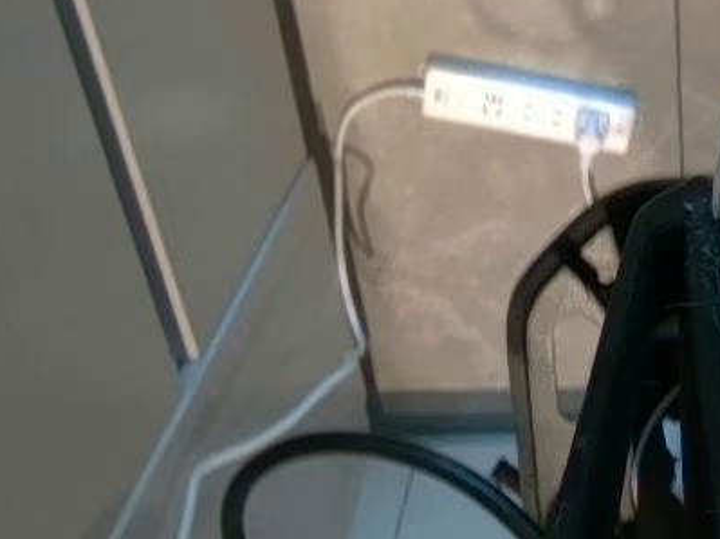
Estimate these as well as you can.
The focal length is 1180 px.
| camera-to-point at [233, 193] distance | 965 millimetres |
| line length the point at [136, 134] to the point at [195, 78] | 108 millimetres |
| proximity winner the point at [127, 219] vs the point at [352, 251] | the point at [127, 219] |
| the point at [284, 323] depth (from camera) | 1058 millimetres |
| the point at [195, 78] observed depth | 904 millimetres |
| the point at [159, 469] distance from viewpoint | 813 millimetres |
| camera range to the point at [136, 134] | 813 millimetres |
